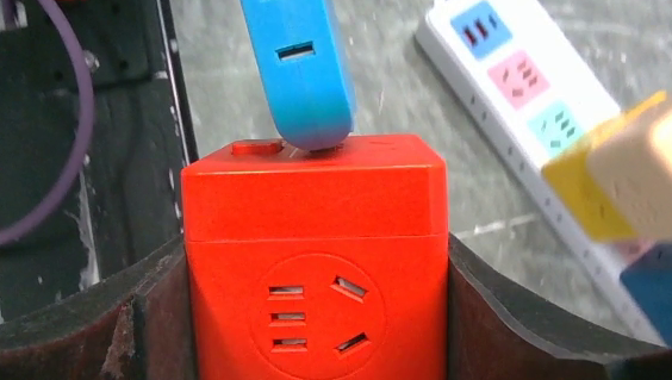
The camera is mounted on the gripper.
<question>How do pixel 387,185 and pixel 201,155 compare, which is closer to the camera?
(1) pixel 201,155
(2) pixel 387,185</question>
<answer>2</answer>
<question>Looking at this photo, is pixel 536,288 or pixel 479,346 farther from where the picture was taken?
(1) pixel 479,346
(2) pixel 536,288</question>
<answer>2</answer>
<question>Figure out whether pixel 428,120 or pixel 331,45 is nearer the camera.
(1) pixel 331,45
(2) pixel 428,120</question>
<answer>1</answer>
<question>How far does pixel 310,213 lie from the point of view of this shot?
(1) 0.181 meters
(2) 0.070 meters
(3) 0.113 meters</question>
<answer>3</answer>
